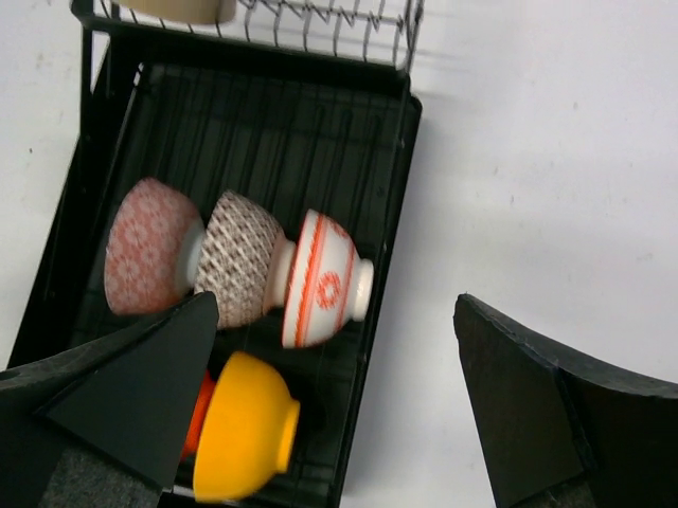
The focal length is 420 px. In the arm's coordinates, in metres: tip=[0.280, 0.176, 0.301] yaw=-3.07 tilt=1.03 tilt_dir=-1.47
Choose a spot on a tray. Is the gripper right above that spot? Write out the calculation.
Tray: at (300, 131)
Where the gripper would land: (353, 311)
Error right in the image ≈ -0.059 m
Error up in the image ≈ 0.188 m
Image right, in the arm's axes = (cos(yaw), sin(yaw)) = (cos(-3.07), sin(-3.07)) = (-0.997, -0.072)
Image up, in the arm's axes = (-sin(yaw), cos(yaw)) = (0.072, -0.997)
Move = error right × image right + error up × image up = -0.059 × (-0.997, -0.072) + 0.188 × (0.072, -0.997) = (0.072, -0.183) m
Target = tip + move = (0.280, 0.176) + (0.072, -0.183) = (0.352, -0.007) m
Length of the move = √(0.072² + (-0.183)²) = 0.197 m
Lined up (within 0.02 m)? 0.197 ≥ 0.02, so no
